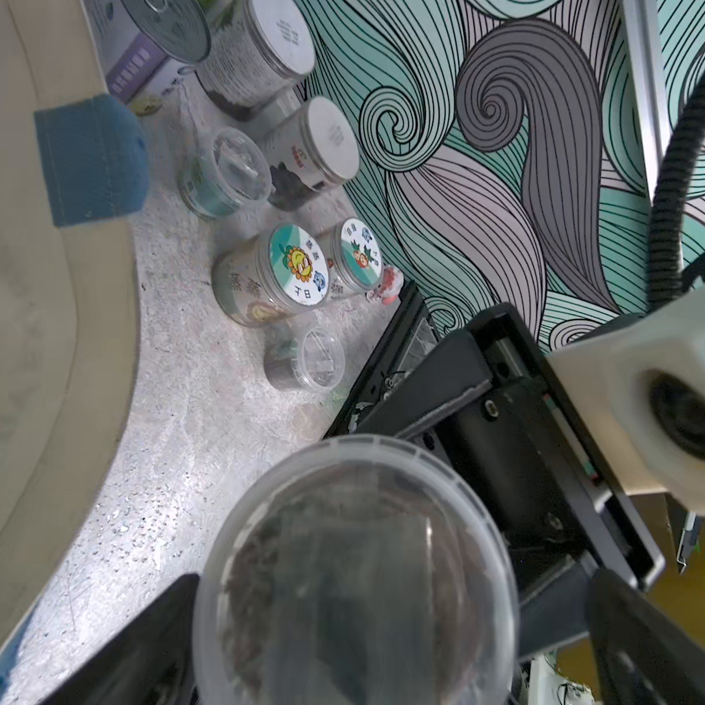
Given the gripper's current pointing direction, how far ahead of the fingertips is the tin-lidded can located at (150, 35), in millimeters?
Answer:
~306 mm
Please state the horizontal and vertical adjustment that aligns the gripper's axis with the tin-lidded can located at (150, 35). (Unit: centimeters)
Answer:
18.4 cm left; 15.8 cm up
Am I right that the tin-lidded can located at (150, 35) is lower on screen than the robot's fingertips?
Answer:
no
